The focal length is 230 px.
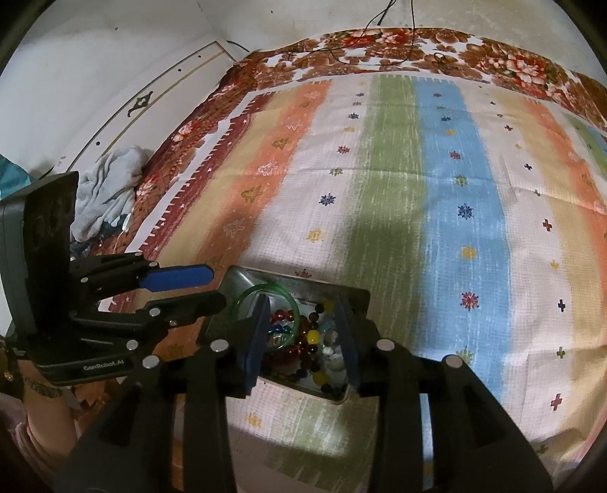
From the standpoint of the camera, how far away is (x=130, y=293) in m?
0.335

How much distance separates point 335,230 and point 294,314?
0.388 ft

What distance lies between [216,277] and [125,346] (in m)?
0.218

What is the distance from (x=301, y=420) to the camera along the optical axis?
0.183 meters

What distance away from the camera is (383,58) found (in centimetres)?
54.6

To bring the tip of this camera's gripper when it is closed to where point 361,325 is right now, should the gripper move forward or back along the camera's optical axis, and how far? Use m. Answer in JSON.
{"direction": "back", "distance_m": 0.037}

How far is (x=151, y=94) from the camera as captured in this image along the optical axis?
0.647m

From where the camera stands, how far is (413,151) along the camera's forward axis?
0.321m

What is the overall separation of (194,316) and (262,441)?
175mm

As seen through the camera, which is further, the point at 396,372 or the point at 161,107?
the point at 161,107

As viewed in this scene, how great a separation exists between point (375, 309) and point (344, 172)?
0.686ft

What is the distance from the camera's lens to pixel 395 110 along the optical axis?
39.0cm

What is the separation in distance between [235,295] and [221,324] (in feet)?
0.116

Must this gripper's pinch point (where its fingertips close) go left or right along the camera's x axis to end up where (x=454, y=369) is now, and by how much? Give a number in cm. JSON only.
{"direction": "right", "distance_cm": 5.0}

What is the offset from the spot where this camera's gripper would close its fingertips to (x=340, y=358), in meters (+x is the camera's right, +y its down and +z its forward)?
(0.034, 0.072, 0.073)

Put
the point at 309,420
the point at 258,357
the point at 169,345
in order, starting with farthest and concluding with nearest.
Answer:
the point at 169,345 → the point at 309,420 → the point at 258,357

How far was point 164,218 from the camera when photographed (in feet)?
1.402

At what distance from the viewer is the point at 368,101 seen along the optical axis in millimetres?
433

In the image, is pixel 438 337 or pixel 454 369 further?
pixel 438 337

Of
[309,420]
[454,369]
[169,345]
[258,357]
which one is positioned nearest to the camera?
[454,369]

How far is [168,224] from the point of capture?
1.356 ft

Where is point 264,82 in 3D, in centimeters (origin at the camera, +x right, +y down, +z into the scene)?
(-14.0, -58.5, 68.0)

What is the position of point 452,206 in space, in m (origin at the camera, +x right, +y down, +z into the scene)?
(0.192, -0.050, 0.253)

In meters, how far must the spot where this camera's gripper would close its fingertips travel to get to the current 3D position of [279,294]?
0.120

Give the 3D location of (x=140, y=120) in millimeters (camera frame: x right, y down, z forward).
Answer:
(-629, -482, 637)

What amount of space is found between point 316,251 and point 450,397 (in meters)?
0.240

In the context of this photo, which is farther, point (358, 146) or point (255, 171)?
point (255, 171)
